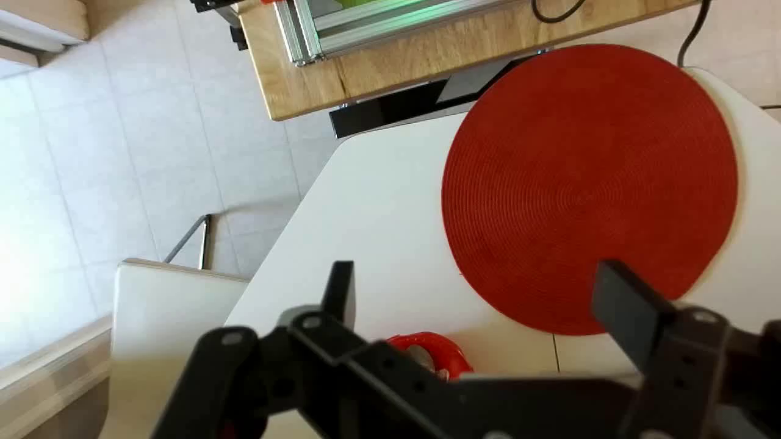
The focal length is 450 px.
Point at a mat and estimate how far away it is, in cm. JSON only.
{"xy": [586, 189], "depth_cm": 56.6}
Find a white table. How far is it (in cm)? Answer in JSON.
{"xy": [396, 196], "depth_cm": 58.0}
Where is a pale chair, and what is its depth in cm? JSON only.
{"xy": [176, 299], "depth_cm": 82.4}
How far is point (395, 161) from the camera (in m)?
0.573
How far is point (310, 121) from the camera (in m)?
1.343
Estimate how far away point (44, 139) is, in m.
1.382
